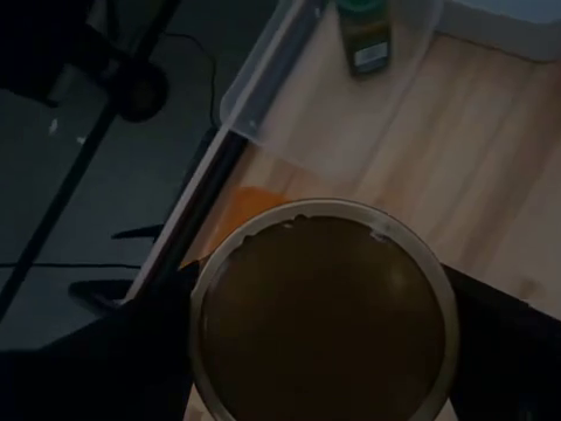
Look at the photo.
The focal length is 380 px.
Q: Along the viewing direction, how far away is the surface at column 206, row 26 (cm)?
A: 149.1
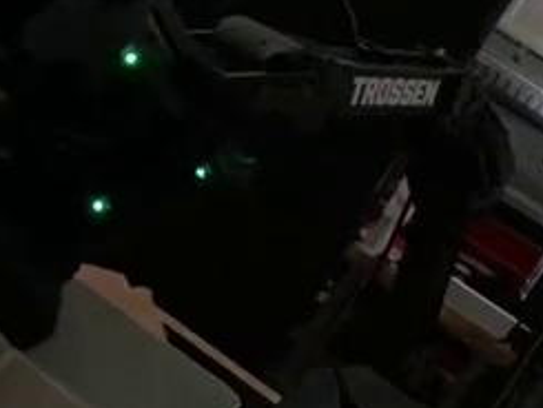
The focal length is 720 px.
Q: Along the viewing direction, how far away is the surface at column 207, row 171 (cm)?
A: 39.5
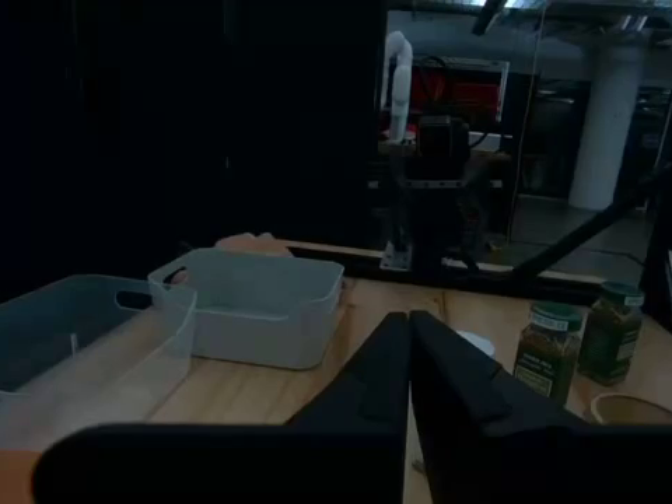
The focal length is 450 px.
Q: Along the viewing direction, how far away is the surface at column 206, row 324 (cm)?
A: 46.5
